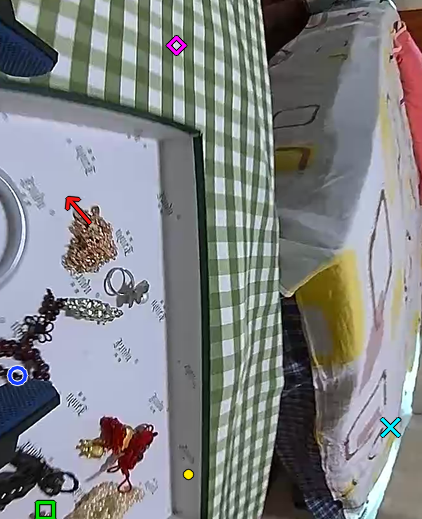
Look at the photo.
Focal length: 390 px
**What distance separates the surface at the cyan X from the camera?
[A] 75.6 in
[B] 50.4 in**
B

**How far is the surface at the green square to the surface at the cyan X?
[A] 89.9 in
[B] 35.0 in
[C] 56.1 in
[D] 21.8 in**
C

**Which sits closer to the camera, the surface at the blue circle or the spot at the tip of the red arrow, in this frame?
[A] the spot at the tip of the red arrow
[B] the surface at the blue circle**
B

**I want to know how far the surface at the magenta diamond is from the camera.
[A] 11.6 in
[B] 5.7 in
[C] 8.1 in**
A

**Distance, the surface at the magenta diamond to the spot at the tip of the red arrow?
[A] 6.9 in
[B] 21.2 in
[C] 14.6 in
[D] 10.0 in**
A

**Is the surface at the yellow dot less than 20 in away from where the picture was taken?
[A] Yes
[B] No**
A

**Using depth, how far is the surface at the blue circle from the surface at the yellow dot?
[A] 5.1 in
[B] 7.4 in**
B

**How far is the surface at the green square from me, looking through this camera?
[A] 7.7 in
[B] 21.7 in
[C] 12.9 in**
A

